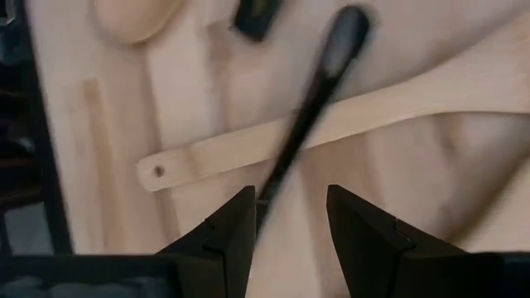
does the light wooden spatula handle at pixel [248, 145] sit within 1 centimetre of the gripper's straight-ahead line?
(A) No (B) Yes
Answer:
A
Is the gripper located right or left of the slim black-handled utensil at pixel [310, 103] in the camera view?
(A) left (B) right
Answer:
A
